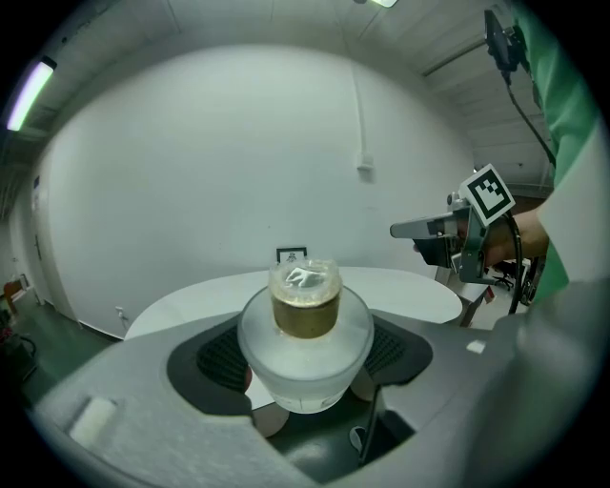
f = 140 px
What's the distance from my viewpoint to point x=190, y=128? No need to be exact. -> 513mm
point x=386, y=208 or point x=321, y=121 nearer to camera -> point x=321, y=121
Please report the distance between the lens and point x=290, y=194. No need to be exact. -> 686mm
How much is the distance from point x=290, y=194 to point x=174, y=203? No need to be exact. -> 602mm
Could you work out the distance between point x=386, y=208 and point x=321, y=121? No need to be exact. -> 627mm
